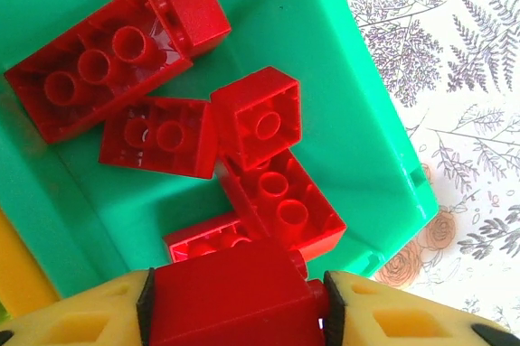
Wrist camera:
Operator: Along the gripper's pointing direction, would the green bin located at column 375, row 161 lie beyond a 34 millimeters advance?
Robot: Yes.
Operator: Please tell me how far I should go up or down in the gripper's frame to center on the green bin. No need to be exact.
Robot: 12 millimeters up.
Operator: Compared with the jaws, is the green bin on the left or the right?
Robot: Right.
Operator: Relative to my fingertips, how far to the side is the red brick? No need to be exact.
Robot: 2 millimeters left.
